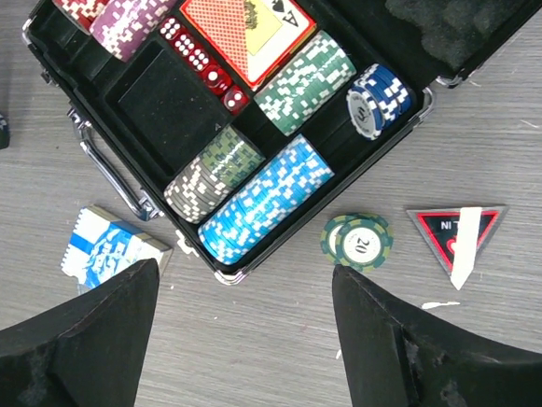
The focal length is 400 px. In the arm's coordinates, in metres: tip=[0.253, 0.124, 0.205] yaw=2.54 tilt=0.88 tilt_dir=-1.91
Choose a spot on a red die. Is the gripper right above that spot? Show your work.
Red die: at (216, 78)
Where the gripper would land: (315, 236)
Offset right in the image ≈ -0.075 m
Offset up in the image ≈ 0.125 m
Image right, in the arm's axes = (cos(yaw), sin(yaw)) = (cos(2.54), sin(2.54)) = (-0.824, 0.566)
Image up, in the arm's axes = (-sin(yaw), cos(yaw)) = (-0.566, -0.824)
Move = offset right * image right + offset up * image up = -0.075 * (-0.824, 0.566) + 0.125 * (-0.566, -0.824) = (-0.009, -0.145) m
Target = tip + move = (0.253, 0.124) + (-0.009, -0.145) = (0.244, -0.021) m
Length of the move = sqrt((-0.009)^2 + (-0.145)^2) = 0.145 m
Lined up (within 0.02 m)? 0.145 >= 0.02, so no
